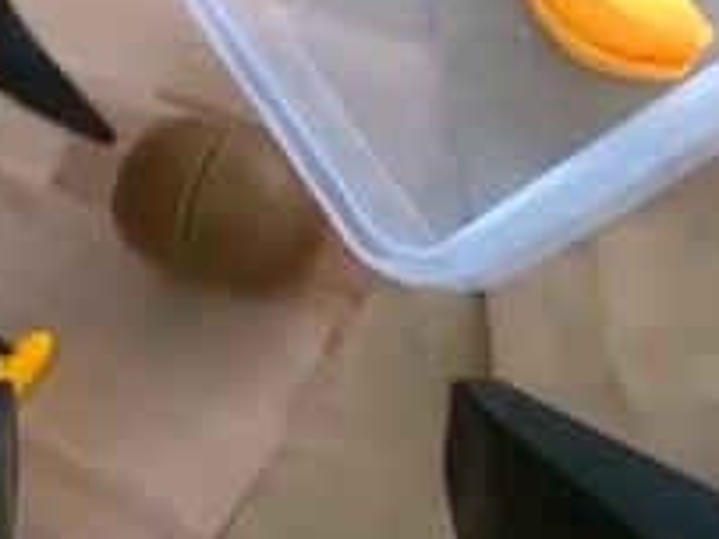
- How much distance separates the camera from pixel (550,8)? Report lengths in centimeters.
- Close to 35.3 centimetres.
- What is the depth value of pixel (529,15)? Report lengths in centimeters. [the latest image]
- That's 37.9 centimetres.
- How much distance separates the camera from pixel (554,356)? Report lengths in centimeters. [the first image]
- Somewhere near 34.2 centimetres.
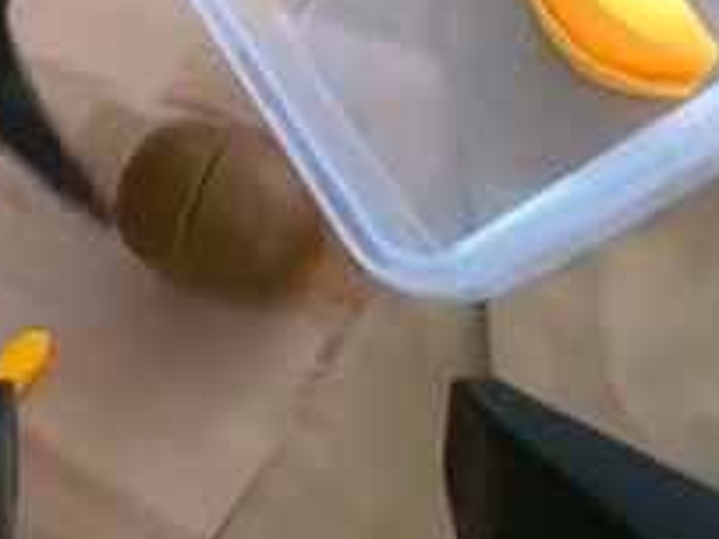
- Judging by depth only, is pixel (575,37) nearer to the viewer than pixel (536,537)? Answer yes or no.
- no
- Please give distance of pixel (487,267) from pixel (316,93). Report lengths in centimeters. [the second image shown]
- 12.4 centimetres
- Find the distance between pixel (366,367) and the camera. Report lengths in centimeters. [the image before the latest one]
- Close to 34.8 centimetres.
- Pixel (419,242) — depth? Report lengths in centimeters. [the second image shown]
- The camera is 36.4 centimetres from pixel (419,242).
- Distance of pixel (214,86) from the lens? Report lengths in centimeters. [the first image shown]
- Around 40.0 centimetres.
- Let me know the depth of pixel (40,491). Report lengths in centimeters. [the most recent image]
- The camera is 35.9 centimetres from pixel (40,491).
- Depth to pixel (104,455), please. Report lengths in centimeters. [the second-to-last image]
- 36.0 centimetres from the camera.
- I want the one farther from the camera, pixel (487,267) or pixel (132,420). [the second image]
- Pixel (132,420) lies farther out.
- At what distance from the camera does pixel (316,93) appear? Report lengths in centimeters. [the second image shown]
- About 39.2 centimetres from the camera.
